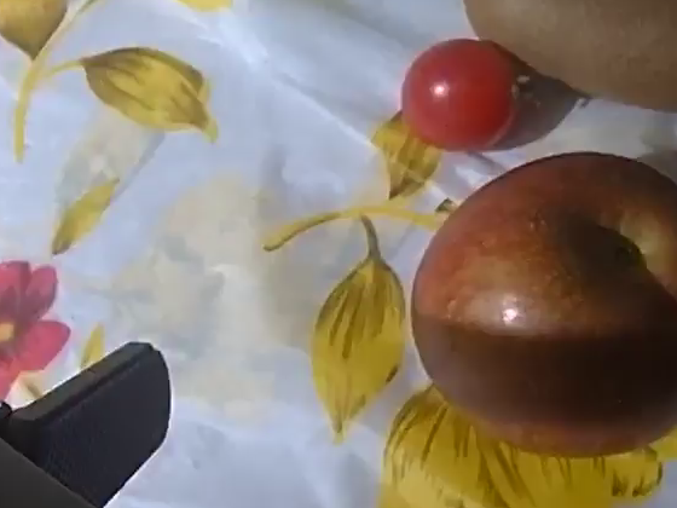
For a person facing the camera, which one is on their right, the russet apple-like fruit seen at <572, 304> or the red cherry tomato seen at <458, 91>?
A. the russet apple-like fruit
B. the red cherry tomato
B

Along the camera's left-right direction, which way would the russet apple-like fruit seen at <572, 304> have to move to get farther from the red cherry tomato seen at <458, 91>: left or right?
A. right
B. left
A

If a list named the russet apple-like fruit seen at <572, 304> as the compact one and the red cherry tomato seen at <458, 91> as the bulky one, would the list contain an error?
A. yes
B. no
A

